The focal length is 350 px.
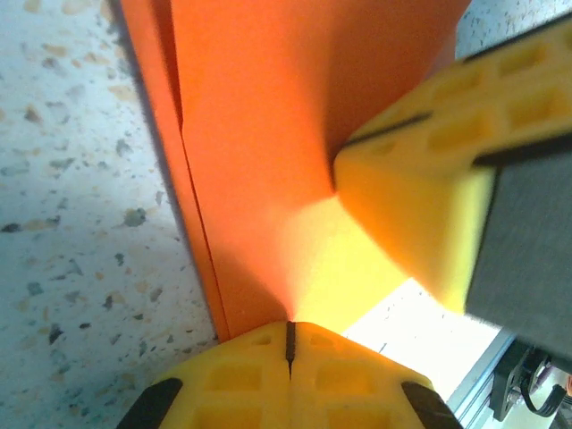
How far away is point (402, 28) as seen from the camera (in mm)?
85

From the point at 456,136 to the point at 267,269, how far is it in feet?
0.157

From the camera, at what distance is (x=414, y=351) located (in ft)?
0.512

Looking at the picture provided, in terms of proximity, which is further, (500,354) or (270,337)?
(500,354)

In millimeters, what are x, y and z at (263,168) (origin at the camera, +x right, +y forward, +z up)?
(-5, 72, 9)

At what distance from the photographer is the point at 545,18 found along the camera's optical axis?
5.72 inches

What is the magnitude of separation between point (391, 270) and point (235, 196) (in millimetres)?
70

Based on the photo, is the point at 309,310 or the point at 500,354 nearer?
the point at 309,310

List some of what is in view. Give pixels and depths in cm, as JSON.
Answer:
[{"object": "paper", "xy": [259, 116], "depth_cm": 6.8}]

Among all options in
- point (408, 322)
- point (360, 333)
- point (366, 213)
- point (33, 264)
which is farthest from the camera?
point (408, 322)

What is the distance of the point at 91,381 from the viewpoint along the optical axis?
6.4 centimetres

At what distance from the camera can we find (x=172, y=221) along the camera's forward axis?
2.56 inches

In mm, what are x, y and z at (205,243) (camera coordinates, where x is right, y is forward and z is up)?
(-16, 69, -6)

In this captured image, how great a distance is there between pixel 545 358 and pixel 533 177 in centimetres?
34.4

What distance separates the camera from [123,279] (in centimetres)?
6.2

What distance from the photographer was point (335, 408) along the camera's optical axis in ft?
0.186

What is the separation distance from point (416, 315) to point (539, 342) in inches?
3.19

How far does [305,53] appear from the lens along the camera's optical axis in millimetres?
70
